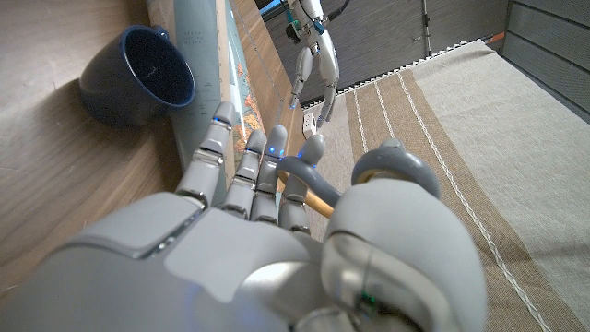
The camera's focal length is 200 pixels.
Okay, the spot at pixel (58,172) versus the spot at pixel (527,53): which one's closer to the camera?
A. the spot at pixel (527,53)
B. the spot at pixel (58,172)
B.
Distance of the spot at pixel (58,172) relative to the spot at pixel (453,136)?
A. 0.904 m
B. 0.226 m
C. 0.453 m
D. 0.113 m
A.
What is the true 3D distance from the spot at pixel (329,56) to the spot at pixel (369,95)?
A. 0.630 m
B. 1.788 m
C. 1.062 m
A.
